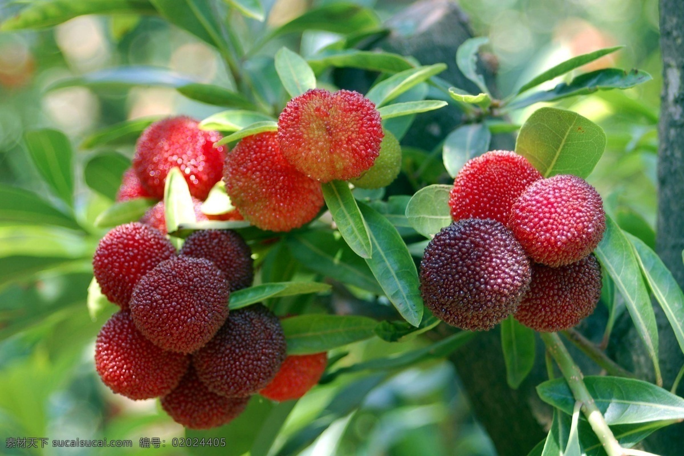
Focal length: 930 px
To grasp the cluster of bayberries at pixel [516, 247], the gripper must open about 47 millimetres.
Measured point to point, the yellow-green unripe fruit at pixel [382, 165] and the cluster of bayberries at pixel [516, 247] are 49 millimetres apart.
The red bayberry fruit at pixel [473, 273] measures 27 millimetres across.
